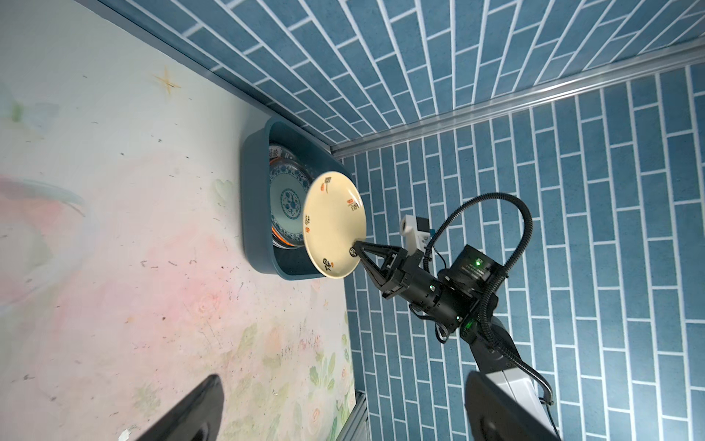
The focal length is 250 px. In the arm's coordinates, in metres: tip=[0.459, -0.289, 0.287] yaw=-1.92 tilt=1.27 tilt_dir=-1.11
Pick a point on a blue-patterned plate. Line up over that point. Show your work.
Blue-patterned plate: at (290, 179)
Where the gripper would land: (46, 346)
Error right in the picture ≈ 0.234 m
Error up in the picture ≈ 0.248 m
Picture right, in the arm's axes = (cos(yaw), sin(yaw)) = (cos(-1.92), sin(-1.92)) = (-0.342, -0.940)
Picture up, in the arm's axes = (-sin(yaw), cos(yaw)) = (0.940, -0.342)
Move = error right * picture right + error up * picture up = 0.234 * (-0.342, -0.940) + 0.248 * (0.940, -0.342) = (0.153, -0.305) m
New position = tip + move = (0.459, -0.289) + (0.153, -0.305) = (0.612, -0.594) m
Distance to move = sqrt(0.153^2 + (-0.305)^2) = 0.341 m
Lined up to begin with (within 0.02 m)? 0.341 >= 0.02, so no
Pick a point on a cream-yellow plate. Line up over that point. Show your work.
Cream-yellow plate: at (334, 210)
Where the gripper would land: (46, 346)
Error right in the picture ≈ 0.225 m
Error up in the picture ≈ 0.170 m
Picture right, in the arm's axes = (cos(yaw), sin(yaw)) = (cos(-1.92), sin(-1.92)) = (-0.342, -0.940)
Picture up, in the arm's axes = (-sin(yaw), cos(yaw)) = (0.940, -0.342)
Move = error right * picture right + error up * picture up = 0.225 * (-0.342, -0.940) + 0.170 * (0.940, -0.342) = (0.083, -0.270) m
New position = tip + move = (0.459, -0.289) + (0.083, -0.270) = (0.542, -0.559) m
Distance to move = sqrt(0.083^2 + (-0.270)^2) = 0.282 m
Lined up to begin with (within 0.02 m)? 0.282 >= 0.02, so no
